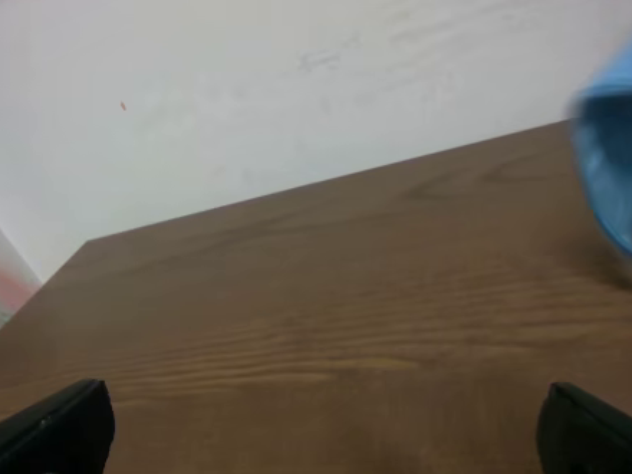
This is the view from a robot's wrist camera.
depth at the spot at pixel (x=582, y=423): 3.1 in.
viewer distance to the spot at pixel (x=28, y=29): 23.4 in.
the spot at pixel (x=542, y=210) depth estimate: 16.3 in.
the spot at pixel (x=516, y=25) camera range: 20.4 in.
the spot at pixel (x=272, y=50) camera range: 22.3 in.
